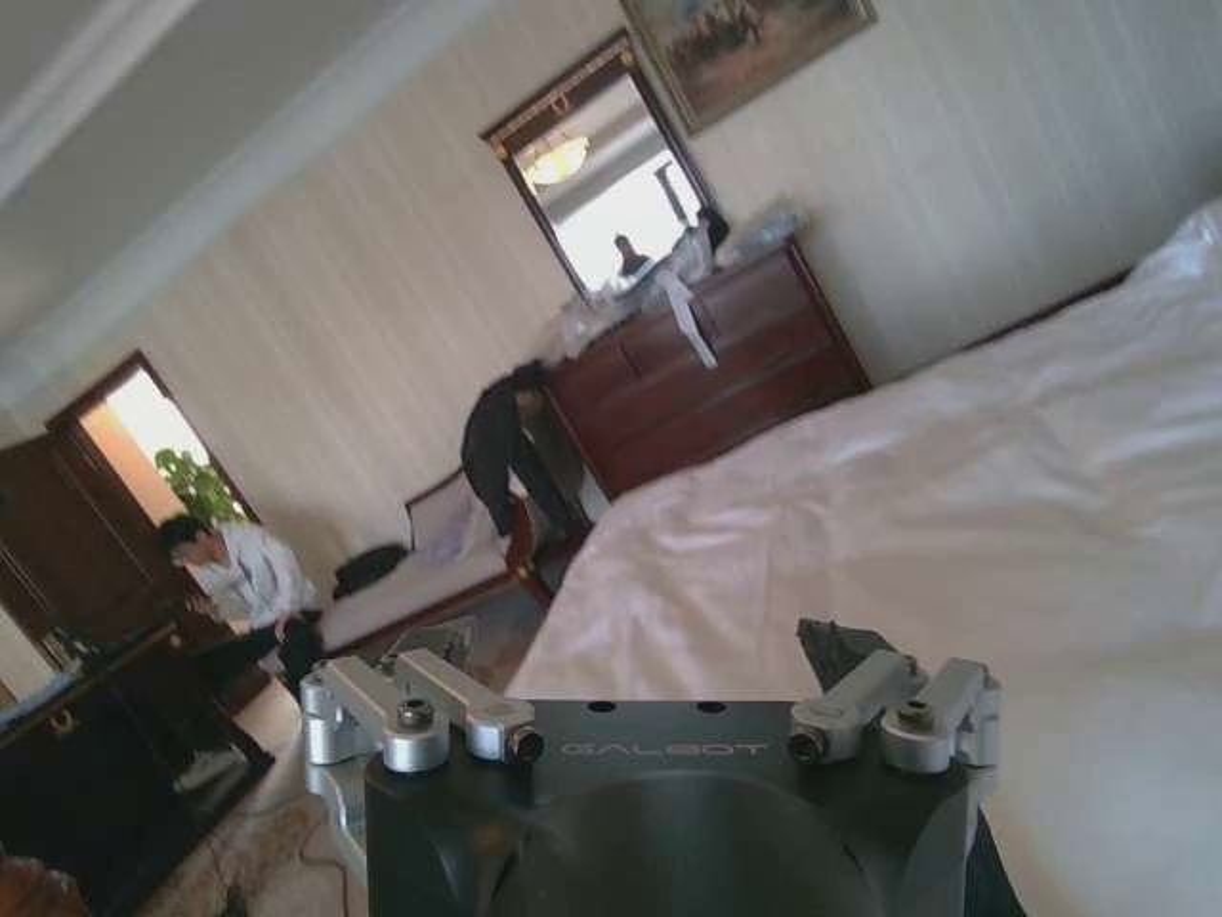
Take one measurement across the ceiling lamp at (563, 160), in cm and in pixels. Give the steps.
Actual span ≈ 29.6 cm
Opposite edges: (531, 182), (588, 144)
Apparent span = √((588 - 531)² + (182 - 144)²) = 69 px
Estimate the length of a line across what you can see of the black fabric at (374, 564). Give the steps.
Actual span ≈ 40.5 cm
Opposite edges: (337, 583), (405, 549)
Apparent span = √((405 - 337)² + (583 - 549)²) = 76 px
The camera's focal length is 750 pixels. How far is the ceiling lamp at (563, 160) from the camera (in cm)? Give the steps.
Distance from the camera = focal length · actual span / apparent span = 750 · 29.6 / 69 = 321.7 cm
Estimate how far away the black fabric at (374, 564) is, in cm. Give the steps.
Distance from the camera = focal length · actual span / apparent span = 750 · 40.5 / 76 = 399.7 cm
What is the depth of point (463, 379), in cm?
373.9
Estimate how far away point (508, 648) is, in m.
3.081
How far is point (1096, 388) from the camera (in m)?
0.936
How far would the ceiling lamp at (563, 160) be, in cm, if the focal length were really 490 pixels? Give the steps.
Distance from the camera = focal length · actual span / apparent span = 490 · 29.6 / 69 = 210.2 cm
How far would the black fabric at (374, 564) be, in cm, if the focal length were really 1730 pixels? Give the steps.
Distance from the camera = focal length · actual span / apparent span = 1730 · 40.5 / 76 = 921.9 cm
